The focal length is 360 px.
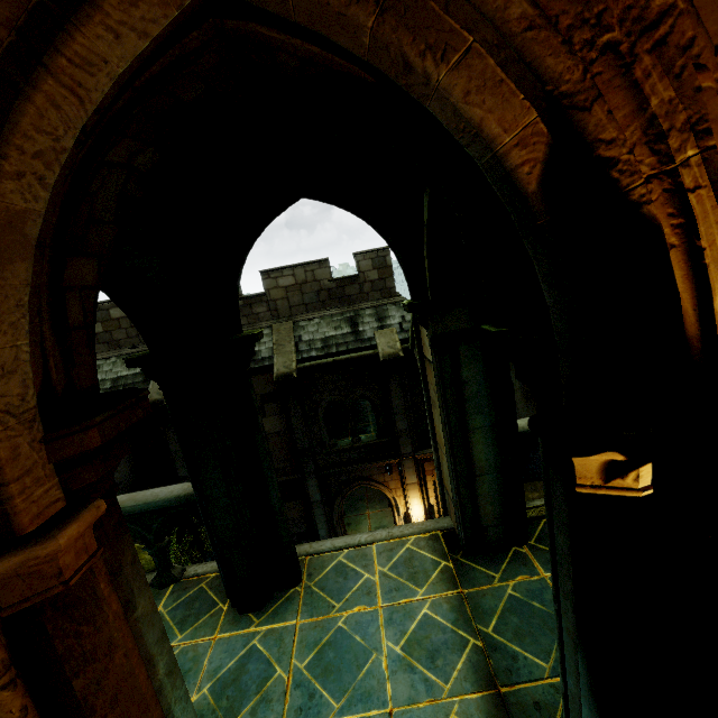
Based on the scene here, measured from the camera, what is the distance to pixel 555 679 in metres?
3.09

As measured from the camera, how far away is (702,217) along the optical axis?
86cm

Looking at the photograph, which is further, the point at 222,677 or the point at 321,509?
the point at 321,509

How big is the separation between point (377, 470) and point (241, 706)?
11.0 metres

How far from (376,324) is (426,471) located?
6.25 metres

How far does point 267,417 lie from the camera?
13539mm

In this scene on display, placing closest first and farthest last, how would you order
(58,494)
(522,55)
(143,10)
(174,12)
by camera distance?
(522,55) < (143,10) < (174,12) < (58,494)

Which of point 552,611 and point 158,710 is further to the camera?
point 552,611

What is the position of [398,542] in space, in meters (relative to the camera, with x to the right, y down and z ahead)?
(0.56, 2.56, 5.01)

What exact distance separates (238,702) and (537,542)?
371 centimetres

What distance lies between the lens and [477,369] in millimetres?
4078

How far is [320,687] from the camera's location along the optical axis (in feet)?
11.1

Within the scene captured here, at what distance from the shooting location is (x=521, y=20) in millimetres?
790

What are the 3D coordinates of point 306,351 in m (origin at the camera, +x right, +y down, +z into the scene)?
(-1.93, -0.27, 13.25)

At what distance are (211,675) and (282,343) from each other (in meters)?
10.6

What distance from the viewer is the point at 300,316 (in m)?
14.0

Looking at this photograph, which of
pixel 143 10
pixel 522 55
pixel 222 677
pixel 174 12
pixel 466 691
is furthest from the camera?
pixel 222 677

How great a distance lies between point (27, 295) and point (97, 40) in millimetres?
786

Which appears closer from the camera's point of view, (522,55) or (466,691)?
(522,55)

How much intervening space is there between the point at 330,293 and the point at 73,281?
1258cm

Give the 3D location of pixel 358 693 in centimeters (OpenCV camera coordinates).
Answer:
(-1, 304, 326)

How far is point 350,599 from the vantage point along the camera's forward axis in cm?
425

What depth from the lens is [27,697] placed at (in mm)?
1188
